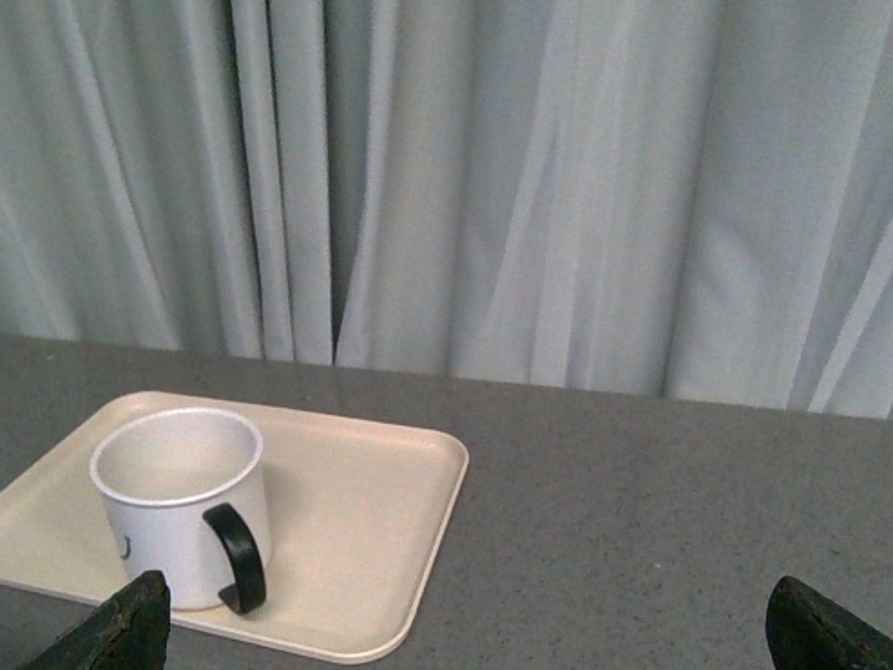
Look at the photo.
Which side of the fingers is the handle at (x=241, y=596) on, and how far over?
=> 9.7 cm left or so.
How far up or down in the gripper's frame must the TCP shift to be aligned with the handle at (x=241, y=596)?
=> You'd move 19.4 cm down.
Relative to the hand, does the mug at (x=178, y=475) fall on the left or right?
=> Left for the mug at (x=178, y=475).
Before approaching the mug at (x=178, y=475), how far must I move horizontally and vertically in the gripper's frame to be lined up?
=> You'd move 15.6 cm left and 18.3 cm down.
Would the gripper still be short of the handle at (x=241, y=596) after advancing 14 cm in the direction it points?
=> Yes
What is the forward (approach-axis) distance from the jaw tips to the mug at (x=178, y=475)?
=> The mug at (x=178, y=475) is 30.7 cm ahead.
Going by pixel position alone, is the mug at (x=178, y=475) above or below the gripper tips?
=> In the photo, the mug at (x=178, y=475) is above the gripper tips.
